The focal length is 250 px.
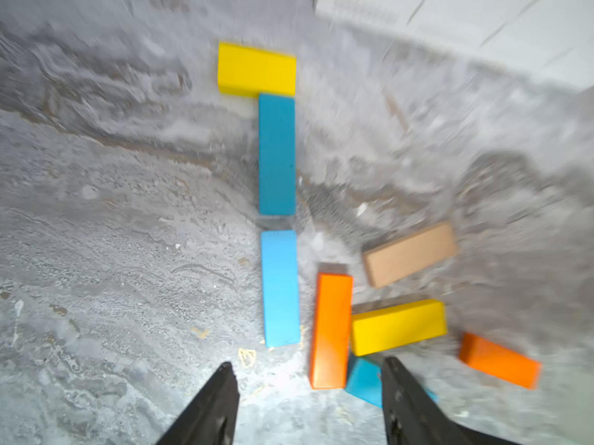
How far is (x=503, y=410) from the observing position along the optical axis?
9.80 inches

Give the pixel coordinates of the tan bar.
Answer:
[408, 254]

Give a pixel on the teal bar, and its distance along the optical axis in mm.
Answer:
(277, 154), 196 mm

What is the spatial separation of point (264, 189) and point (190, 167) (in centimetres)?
6.1

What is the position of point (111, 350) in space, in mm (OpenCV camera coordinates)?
(-136, 88, 189)

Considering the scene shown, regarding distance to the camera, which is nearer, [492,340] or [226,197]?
[226,197]

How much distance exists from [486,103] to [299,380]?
1.022ft

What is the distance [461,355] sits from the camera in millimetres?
238

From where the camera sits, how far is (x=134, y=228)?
19.3 cm

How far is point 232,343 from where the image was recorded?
8.01 inches

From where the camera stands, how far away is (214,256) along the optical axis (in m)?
0.202

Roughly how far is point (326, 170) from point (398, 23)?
0.465ft

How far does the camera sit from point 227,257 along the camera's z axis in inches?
8.02

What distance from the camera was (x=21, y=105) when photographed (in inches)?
7.17

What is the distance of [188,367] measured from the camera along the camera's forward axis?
0.197 meters

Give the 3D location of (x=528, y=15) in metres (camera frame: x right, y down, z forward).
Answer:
(0.192, -0.161, 0.201)

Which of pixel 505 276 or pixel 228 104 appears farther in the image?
pixel 505 276

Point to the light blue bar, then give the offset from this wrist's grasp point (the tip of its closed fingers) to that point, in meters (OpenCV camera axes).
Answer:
(281, 286), offset (-0.017, -0.005, 0.103)

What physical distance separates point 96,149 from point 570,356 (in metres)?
0.503

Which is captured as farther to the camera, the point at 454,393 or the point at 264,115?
the point at 454,393
